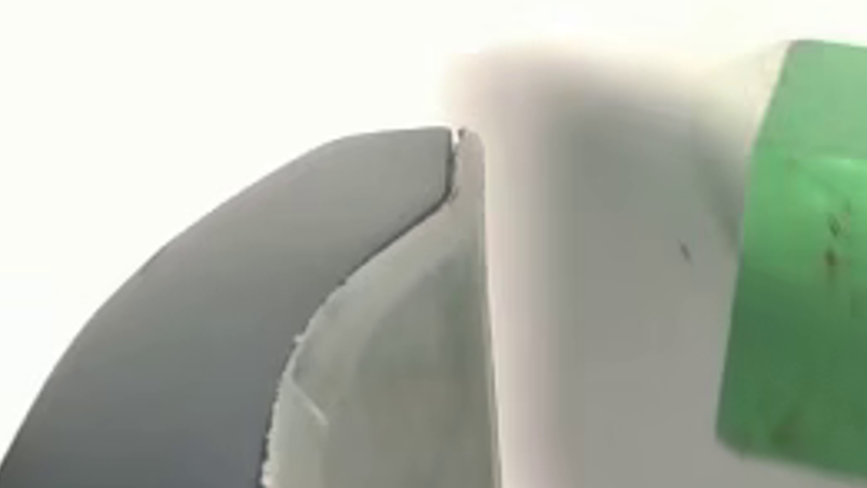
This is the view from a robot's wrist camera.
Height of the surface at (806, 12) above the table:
0 millimeters
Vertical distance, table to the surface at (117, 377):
109 millimeters
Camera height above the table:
171 millimeters
